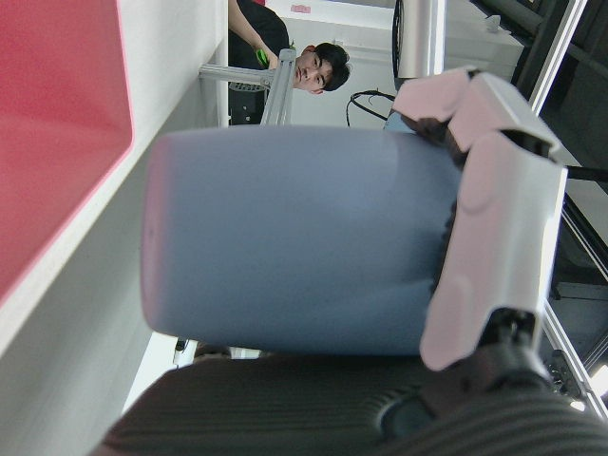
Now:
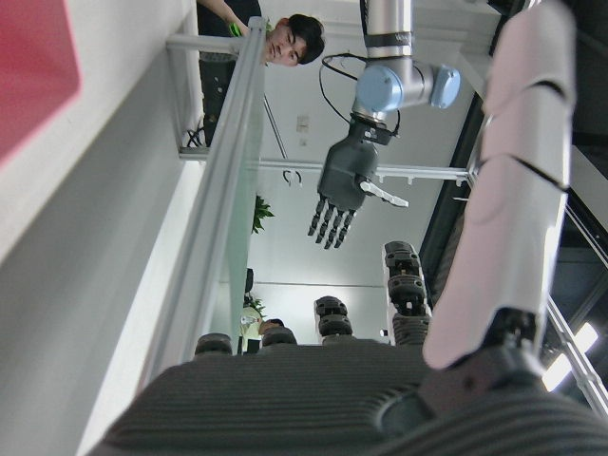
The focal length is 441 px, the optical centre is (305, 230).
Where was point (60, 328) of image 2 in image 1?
[84, 357]
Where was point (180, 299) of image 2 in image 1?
hidden
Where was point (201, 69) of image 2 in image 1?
[231, 97]
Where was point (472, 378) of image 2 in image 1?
on the gripper
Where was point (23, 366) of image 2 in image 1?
[48, 397]
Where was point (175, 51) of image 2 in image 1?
[206, 80]
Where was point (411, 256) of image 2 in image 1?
hidden
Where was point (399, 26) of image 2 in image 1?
[430, 70]
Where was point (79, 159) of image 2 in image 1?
[114, 191]
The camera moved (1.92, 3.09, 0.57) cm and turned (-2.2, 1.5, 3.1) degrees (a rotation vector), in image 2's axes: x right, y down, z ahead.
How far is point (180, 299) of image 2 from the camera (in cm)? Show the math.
In image 1: hidden, so can't triangulate
Depth ≈ 37.9 cm
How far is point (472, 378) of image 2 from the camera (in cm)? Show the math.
In image 1: it moves with the camera, so can't triangulate
Depth ≈ 7.2 cm
